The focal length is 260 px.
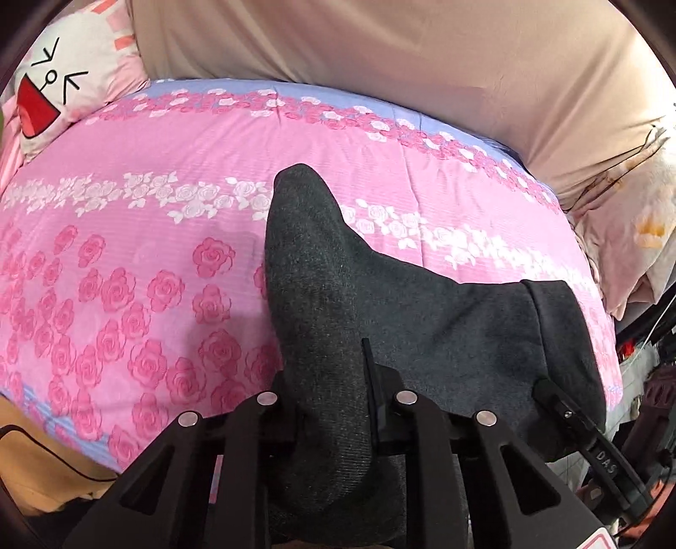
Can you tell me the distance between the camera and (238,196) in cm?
24.3

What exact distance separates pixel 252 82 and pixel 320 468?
2.107 feet

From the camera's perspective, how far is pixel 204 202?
0.750 ft

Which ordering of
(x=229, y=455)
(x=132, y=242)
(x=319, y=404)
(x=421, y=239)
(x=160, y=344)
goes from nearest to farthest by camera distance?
(x=229, y=455) < (x=319, y=404) < (x=160, y=344) < (x=132, y=242) < (x=421, y=239)

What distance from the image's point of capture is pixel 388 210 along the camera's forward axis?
0.29 meters

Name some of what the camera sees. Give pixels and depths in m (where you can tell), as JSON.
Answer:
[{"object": "beige curtain", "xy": [423, 63]}, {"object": "pink rose-print bed", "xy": [127, 254], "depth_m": 0.178}]

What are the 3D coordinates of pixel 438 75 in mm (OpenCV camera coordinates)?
(197, -418, 364)

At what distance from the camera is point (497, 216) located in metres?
0.37

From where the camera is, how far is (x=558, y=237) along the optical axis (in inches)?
16.73

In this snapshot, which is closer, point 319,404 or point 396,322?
point 319,404

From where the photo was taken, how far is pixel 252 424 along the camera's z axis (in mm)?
65

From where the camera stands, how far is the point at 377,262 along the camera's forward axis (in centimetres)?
20.5

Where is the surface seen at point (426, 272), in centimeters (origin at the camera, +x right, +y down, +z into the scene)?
(7.4, -1.1, 21.4)

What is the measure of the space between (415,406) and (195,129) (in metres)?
0.42

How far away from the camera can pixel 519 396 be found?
170mm

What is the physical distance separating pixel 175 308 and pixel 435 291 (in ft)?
0.68

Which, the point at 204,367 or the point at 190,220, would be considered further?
the point at 190,220

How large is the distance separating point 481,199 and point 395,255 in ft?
0.81
